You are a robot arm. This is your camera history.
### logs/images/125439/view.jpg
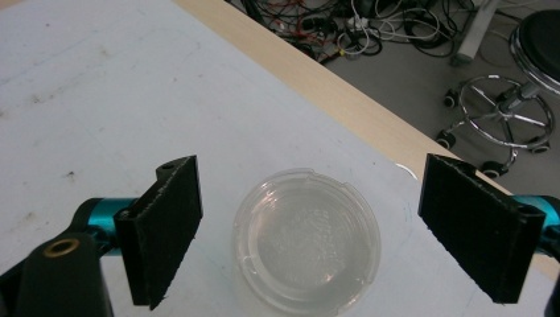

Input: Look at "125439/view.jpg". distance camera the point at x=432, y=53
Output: 51.8 in.
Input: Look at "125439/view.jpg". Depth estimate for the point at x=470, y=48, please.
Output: 48.6 in.
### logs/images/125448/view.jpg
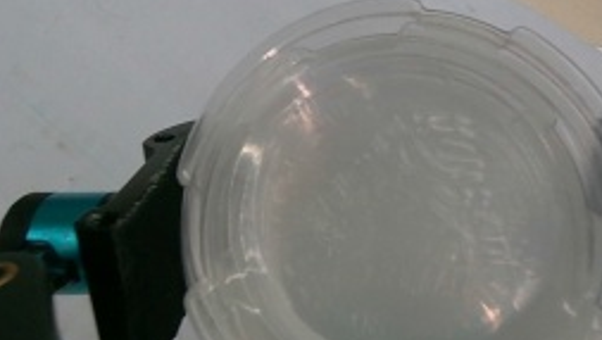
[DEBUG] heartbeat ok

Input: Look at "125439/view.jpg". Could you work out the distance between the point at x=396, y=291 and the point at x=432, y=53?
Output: 53.5 in.
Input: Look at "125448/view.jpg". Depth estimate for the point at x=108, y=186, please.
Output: 10.1 in.
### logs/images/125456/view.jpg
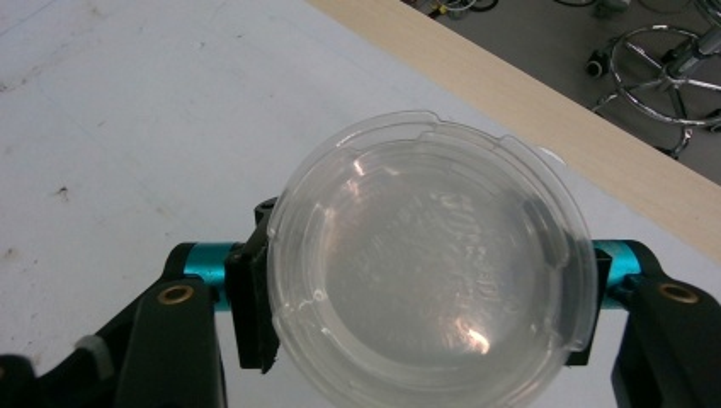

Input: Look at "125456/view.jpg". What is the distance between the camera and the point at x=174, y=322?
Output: 2.4 in.
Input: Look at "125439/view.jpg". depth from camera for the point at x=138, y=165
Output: 11.9 in.
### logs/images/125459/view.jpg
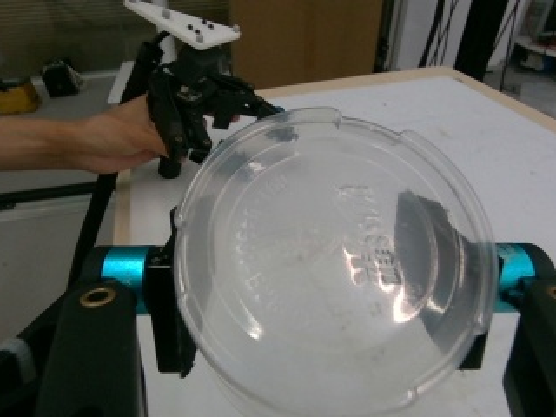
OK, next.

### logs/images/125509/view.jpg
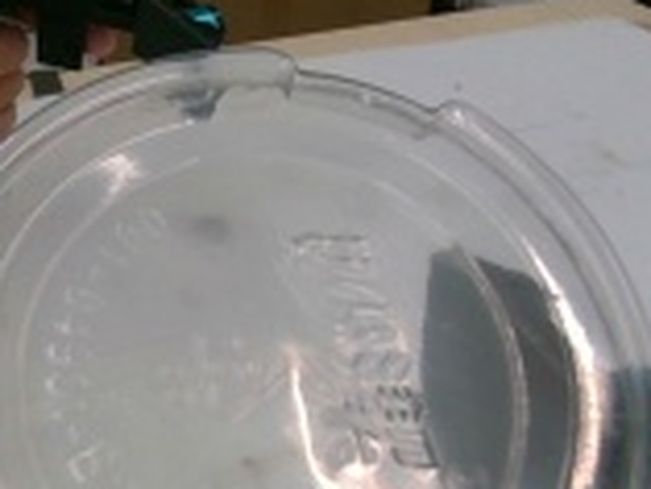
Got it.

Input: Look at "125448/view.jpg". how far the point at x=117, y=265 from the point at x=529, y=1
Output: 11.2 in.
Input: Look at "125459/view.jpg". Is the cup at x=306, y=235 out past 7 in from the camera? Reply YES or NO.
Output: NO.
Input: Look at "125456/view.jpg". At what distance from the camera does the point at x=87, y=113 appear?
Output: 11.3 in.
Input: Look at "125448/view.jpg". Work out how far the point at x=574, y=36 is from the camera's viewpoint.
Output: 10.0 in.
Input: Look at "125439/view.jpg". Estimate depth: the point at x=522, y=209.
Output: 2.6 in.
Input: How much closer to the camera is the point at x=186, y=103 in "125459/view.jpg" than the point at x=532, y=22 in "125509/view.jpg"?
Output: 14.0 in.
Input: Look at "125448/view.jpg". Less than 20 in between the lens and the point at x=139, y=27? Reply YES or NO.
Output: YES.
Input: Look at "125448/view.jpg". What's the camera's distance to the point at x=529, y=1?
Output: 11.2 in.
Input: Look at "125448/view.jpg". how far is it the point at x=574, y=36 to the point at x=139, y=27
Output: 9.1 in.
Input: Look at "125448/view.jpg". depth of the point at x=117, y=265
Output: 2.9 in.
